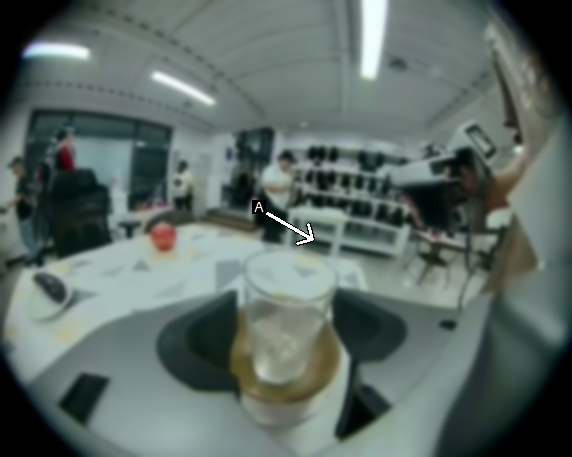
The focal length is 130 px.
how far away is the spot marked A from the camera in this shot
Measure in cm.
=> 290 cm
